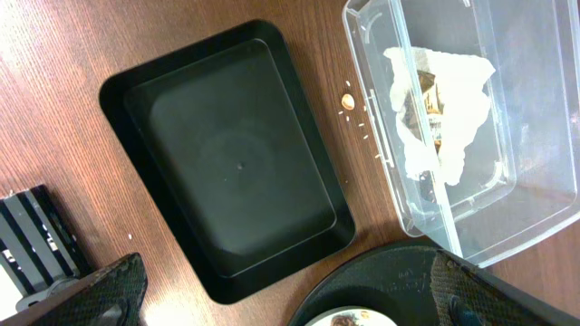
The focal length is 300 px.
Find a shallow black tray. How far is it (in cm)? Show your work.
Location: (206, 109)
Endpoints: (180, 50), (292, 272)
Apparent size = √((292 − 180)² + (272 − 50)²) = 249 px
Real size ≈ 28.2 cm
Depth = focal length × real size / apparent size = 300 × 28.2 / 249 = 34.0 cm
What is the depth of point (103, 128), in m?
0.309
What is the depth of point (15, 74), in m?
0.285
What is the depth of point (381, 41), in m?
0.321
